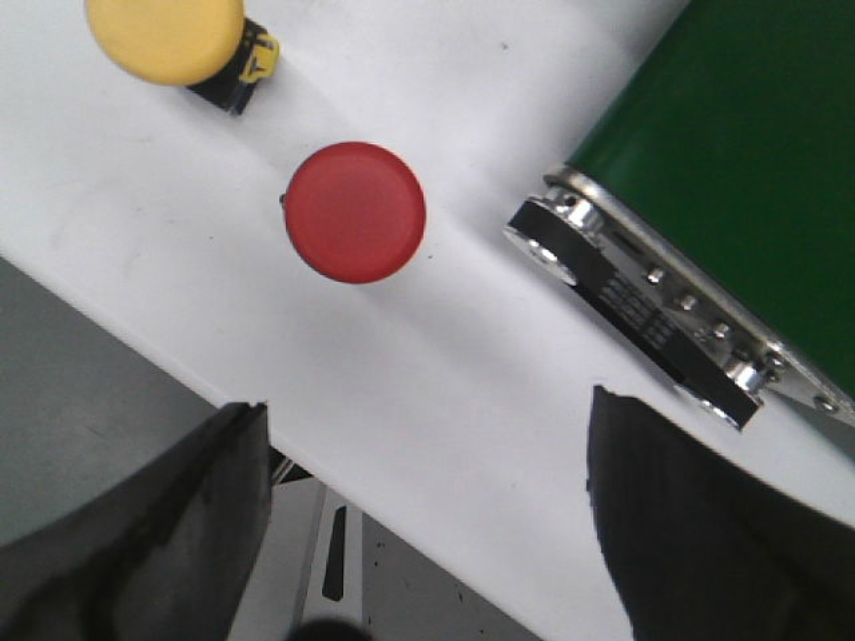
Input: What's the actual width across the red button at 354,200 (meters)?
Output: Best guess: 0.039 m.
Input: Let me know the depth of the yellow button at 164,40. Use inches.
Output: The camera is 6.6 in from the yellow button at 164,40.
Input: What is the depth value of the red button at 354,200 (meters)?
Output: Close to 0.179 m.
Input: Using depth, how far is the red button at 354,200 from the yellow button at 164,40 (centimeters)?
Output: Roughly 6.1 cm.
